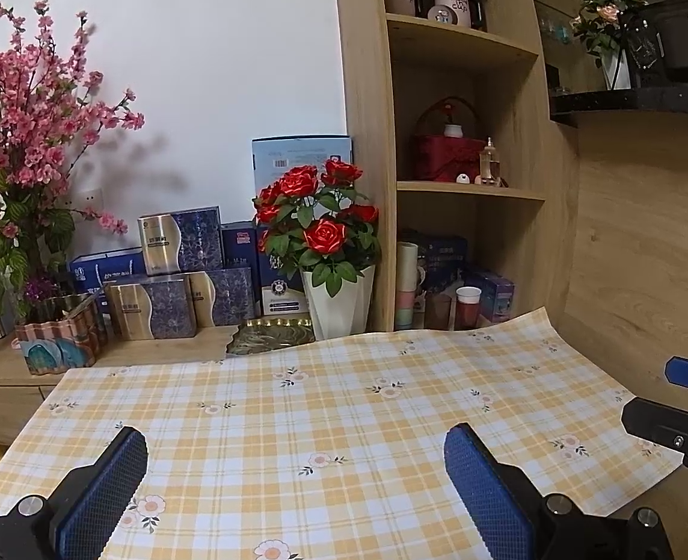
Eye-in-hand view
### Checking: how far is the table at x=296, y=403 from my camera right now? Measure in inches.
The depth is 23.7 in.

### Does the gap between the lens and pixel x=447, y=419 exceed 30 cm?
yes

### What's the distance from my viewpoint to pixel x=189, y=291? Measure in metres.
The depth is 0.914 m.

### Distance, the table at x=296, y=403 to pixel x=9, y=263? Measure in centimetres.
Straight line: 96.7 cm.

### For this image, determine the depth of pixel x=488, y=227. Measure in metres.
1.098 m, roughly.

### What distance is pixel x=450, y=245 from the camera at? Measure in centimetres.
Close to 111.8 cm.

